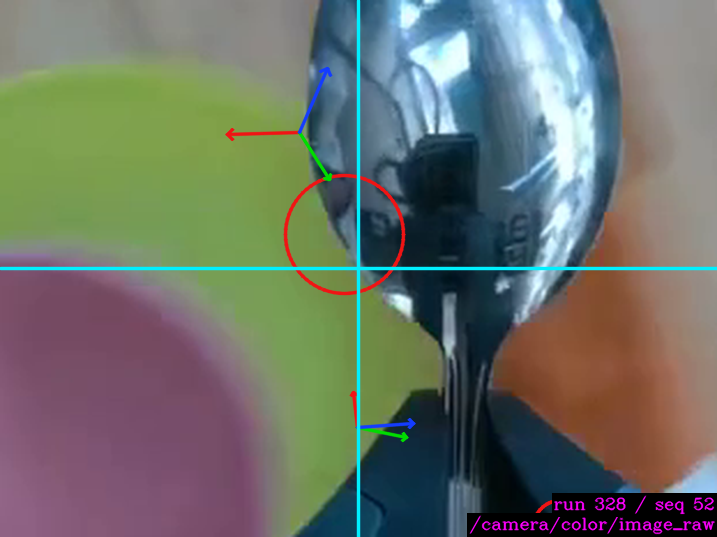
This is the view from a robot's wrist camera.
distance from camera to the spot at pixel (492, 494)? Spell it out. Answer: Eighty-five millimetres.
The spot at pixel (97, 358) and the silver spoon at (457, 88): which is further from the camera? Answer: The spot at pixel (97, 358).
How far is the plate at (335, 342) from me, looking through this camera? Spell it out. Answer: Three hundred ten millimetres.
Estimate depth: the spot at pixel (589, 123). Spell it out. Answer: One hundred eight millimetres.
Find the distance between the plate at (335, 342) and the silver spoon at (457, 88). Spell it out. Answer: Two hundred fifteen millimetres.
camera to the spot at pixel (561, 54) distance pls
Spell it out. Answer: One hundred six millimetres.
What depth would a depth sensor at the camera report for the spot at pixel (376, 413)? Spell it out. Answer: Three hundred seven millimetres.
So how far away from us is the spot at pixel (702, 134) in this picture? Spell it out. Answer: Three hundred thirteen millimetres.
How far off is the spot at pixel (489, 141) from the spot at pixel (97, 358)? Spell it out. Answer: Two hundred twenty-eight millimetres.
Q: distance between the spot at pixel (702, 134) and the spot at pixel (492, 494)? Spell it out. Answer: Two hundred seventy-five millimetres.
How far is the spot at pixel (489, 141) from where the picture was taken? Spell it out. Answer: One hundred three millimetres.
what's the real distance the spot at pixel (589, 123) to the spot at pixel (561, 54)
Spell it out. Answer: Eleven millimetres.
